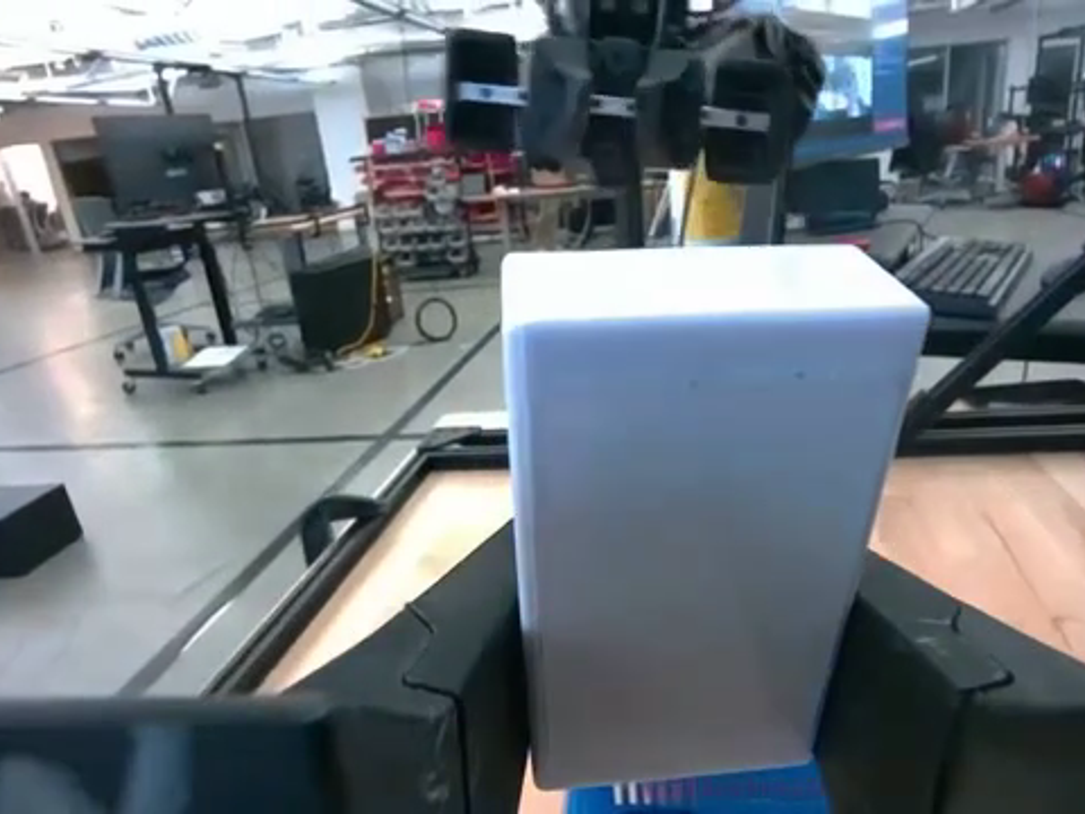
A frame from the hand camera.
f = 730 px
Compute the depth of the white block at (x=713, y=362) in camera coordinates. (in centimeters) 6.0
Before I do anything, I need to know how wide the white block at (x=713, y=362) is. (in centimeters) 3.4
